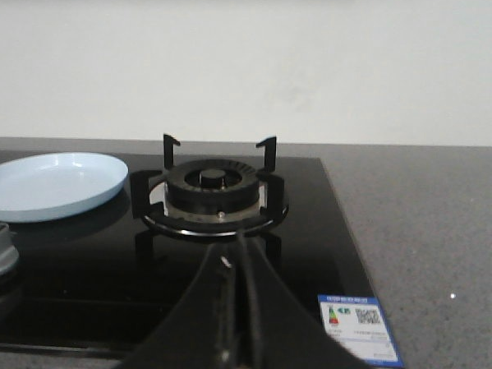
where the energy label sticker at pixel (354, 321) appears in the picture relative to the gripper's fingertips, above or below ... Below.
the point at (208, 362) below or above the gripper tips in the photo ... Below.
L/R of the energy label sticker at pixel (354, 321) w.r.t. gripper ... Right.
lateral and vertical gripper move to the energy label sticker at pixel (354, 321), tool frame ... 8.7cm right / 13.8cm down.
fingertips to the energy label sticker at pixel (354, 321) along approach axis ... 13.6cm.
